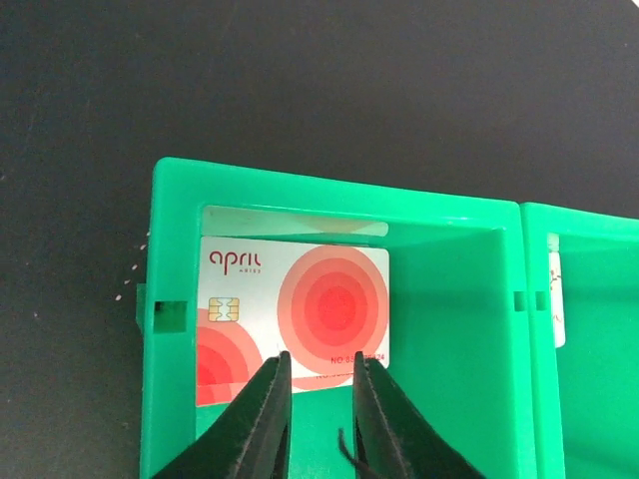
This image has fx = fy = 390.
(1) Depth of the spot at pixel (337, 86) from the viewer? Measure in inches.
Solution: 8.0
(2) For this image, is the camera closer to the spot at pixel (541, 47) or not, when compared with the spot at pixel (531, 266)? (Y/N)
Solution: N
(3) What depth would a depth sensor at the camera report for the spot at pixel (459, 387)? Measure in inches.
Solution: 5.8
